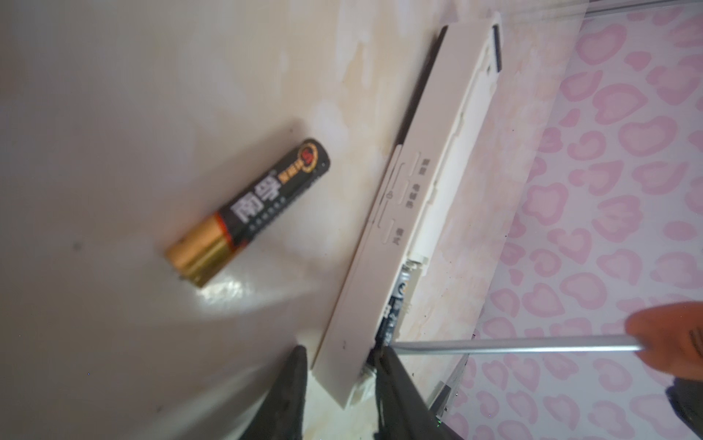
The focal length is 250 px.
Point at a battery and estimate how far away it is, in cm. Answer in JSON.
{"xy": [223, 234], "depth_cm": 5.2}
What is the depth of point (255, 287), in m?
0.07
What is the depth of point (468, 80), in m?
0.09
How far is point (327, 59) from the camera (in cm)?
6.9
